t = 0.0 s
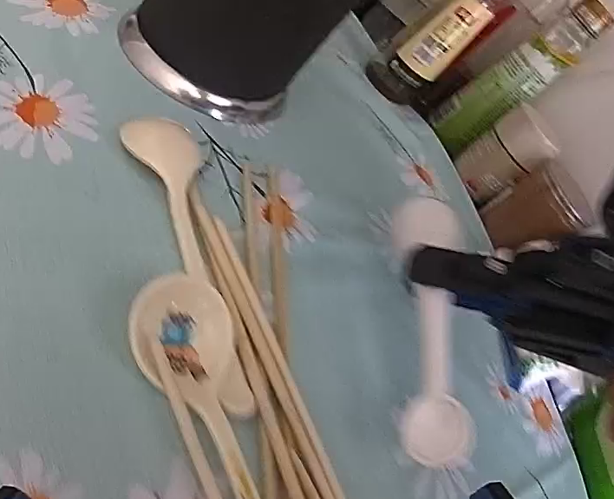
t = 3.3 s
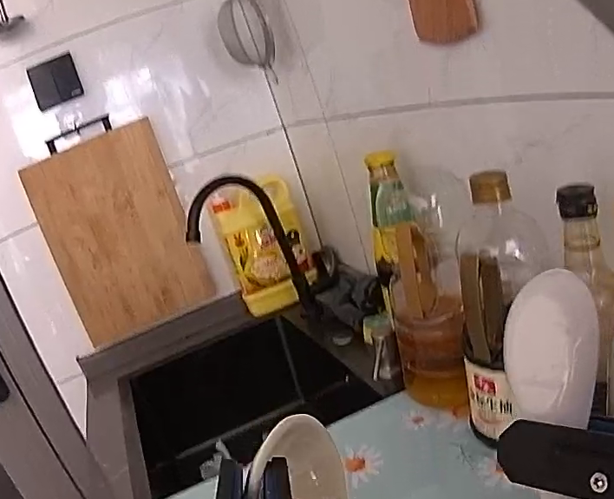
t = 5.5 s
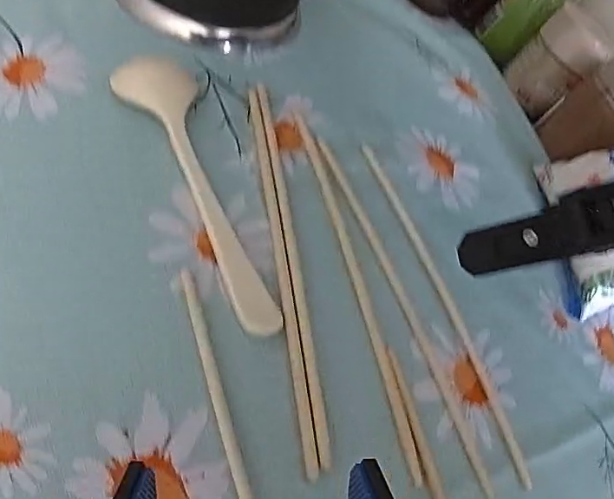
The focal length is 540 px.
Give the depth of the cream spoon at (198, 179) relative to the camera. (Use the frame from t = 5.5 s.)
From where the picture was taken, the cream spoon at (198, 179) is about 22.8 centimetres away.
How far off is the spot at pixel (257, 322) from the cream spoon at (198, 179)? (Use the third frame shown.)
The cream spoon at (198, 179) and the spot at pixel (257, 322) sit about 6.9 centimetres from each other.
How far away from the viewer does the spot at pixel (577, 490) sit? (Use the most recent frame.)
The spot at pixel (577, 490) is at a depth of 23.9 centimetres.
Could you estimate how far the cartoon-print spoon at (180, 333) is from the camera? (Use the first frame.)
The cartoon-print spoon at (180, 333) appears at a camera distance of 20.1 centimetres.
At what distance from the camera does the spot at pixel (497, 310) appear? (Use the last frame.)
The distance from the camera to the spot at pixel (497, 310) comes out to 27.2 centimetres.
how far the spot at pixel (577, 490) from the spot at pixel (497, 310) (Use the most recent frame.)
The spot at pixel (577, 490) and the spot at pixel (497, 310) are 10.8 centimetres apart.
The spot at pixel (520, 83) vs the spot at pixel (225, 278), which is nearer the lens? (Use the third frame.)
Of the spot at pixel (520, 83) and the spot at pixel (225, 278), the one in front from the camera's view is the spot at pixel (225, 278).
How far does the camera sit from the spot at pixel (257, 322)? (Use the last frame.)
Looking through the camera, the spot at pixel (257, 322) is about 20.7 centimetres away.
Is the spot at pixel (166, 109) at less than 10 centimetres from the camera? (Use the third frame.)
no
